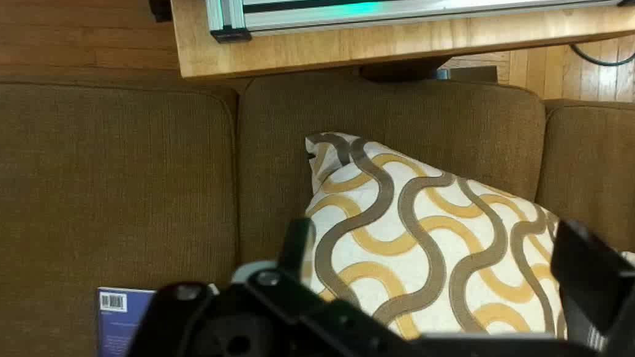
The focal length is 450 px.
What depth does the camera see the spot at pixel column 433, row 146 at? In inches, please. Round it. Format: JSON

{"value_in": 30}

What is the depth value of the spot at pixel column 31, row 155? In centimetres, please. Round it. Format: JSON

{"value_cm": 77}

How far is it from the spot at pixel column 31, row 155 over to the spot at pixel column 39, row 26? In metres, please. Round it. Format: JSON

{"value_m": 0.56}

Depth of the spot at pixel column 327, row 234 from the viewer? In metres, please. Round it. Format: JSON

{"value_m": 0.57}

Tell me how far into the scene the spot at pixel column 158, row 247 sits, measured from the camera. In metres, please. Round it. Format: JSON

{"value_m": 0.78}

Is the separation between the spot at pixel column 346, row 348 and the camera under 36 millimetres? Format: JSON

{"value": false}

